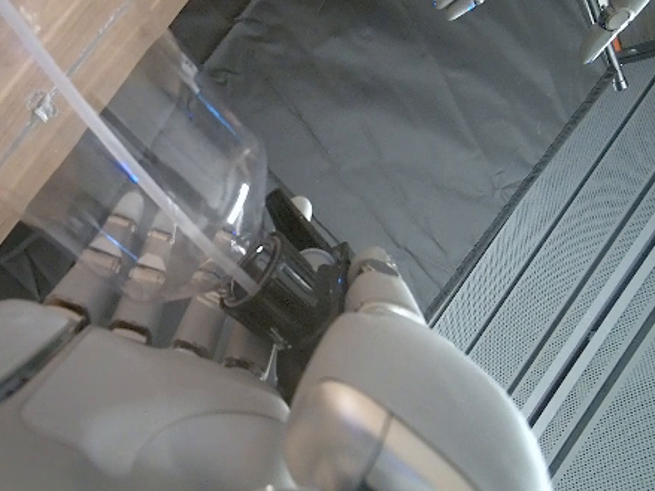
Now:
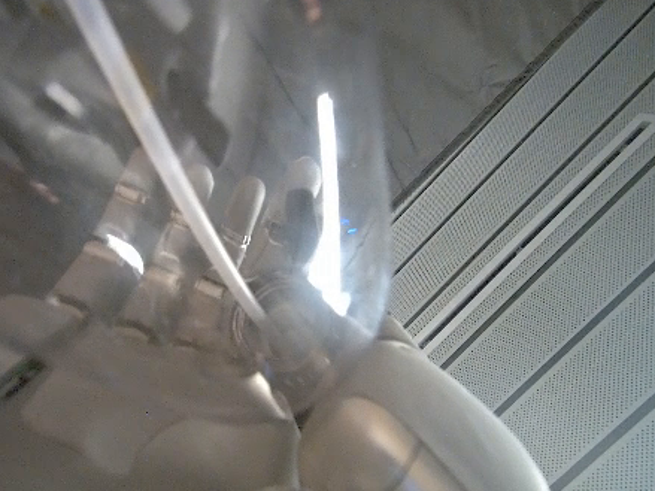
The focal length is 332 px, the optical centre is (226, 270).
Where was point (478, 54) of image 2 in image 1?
[482, 166]
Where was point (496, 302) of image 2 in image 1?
[584, 397]
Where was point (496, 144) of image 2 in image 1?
[528, 229]
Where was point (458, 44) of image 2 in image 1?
[461, 161]
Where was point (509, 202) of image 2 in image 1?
[562, 284]
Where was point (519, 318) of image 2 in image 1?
[622, 415]
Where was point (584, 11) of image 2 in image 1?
[573, 117]
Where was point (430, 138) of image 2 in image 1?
[457, 240]
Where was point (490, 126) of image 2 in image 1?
[516, 214]
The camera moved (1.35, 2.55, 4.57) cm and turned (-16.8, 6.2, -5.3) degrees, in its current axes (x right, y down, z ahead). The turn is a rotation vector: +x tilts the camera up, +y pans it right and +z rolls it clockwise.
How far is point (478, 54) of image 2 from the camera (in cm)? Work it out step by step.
Match in image 1: (482, 166)
Lens distortion: small, but non-square pixels can throw off triangulation
Estimated depth ≈ 71.3 cm
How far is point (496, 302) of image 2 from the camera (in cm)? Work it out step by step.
Match in image 1: (584, 397)
Lens distortion: small, but non-square pixels can throw off triangulation
Estimated depth ≈ 127.1 cm
